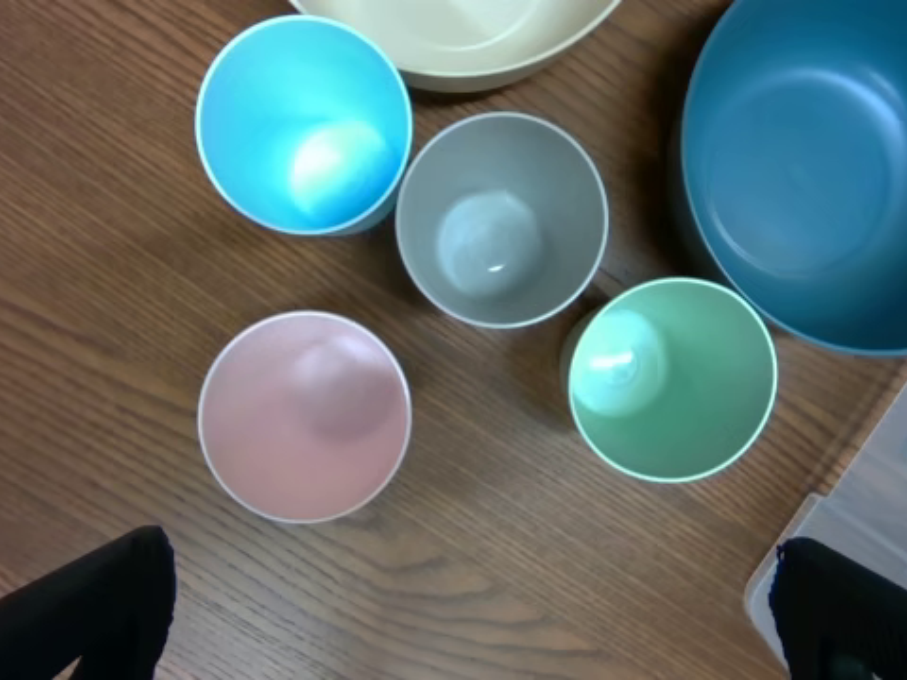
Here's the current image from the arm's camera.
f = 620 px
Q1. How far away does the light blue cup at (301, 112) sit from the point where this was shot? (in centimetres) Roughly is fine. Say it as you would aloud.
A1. Twenty-eight centimetres

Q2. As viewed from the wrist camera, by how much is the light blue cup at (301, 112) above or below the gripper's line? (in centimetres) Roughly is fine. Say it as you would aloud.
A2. Four centimetres up

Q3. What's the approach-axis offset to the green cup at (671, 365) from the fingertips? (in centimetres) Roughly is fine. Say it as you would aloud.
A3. Twenty centimetres

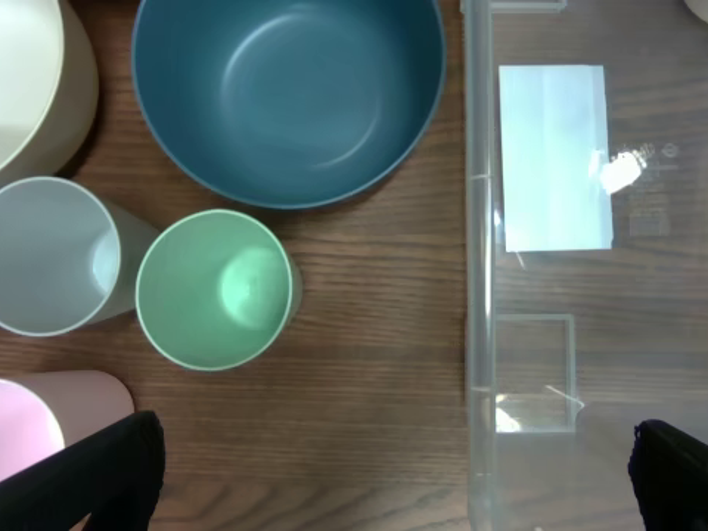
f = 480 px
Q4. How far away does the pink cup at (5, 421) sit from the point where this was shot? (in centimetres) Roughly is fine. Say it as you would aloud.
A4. Twenty-seven centimetres

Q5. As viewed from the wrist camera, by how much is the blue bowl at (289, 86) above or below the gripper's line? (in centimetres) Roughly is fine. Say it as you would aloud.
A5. Four centimetres up

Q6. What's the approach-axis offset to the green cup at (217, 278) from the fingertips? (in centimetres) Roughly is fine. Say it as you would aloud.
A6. Twenty centimetres

